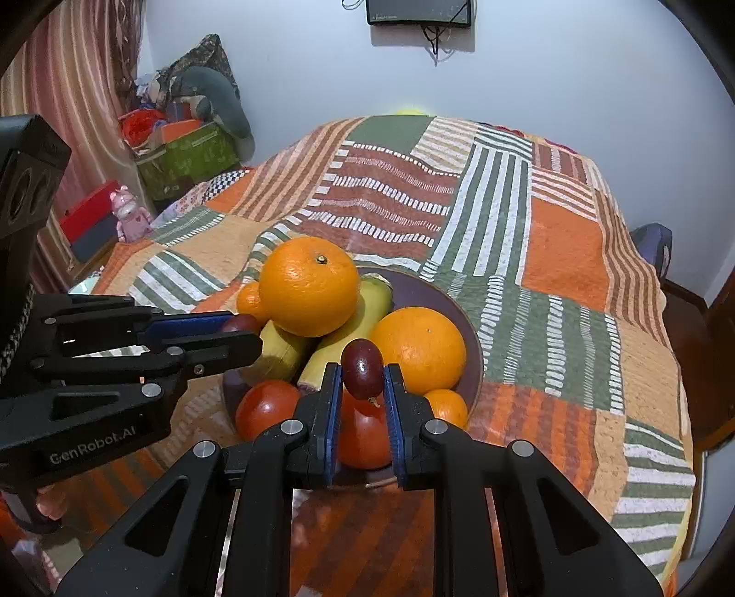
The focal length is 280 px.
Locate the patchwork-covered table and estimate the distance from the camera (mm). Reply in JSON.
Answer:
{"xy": [573, 321], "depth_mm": 208}

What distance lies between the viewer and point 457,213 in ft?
1.102

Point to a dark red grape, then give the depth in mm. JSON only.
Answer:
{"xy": [239, 322], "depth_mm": 138}

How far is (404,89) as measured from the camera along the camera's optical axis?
916 mm

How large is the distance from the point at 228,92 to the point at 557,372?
1.614 metres

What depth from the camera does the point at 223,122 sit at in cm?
112.2

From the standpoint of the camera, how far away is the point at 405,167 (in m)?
0.373

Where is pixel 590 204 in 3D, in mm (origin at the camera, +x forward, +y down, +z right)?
(314, -156, 361)

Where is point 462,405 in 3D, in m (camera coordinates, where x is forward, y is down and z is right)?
(0.138, 0.054, 0.055)

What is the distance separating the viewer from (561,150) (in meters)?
0.389

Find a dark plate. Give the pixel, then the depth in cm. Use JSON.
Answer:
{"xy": [440, 294], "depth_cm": 23.5}

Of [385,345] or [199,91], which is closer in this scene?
[385,345]

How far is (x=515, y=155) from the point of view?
38.0 cm

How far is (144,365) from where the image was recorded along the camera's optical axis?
0.254 feet

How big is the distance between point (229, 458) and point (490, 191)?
404 millimetres

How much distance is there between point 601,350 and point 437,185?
29.7cm

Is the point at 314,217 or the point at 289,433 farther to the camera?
the point at 314,217

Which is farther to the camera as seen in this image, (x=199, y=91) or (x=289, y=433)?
(x=199, y=91)

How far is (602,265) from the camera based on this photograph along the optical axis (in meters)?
0.248

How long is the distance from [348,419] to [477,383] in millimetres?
91
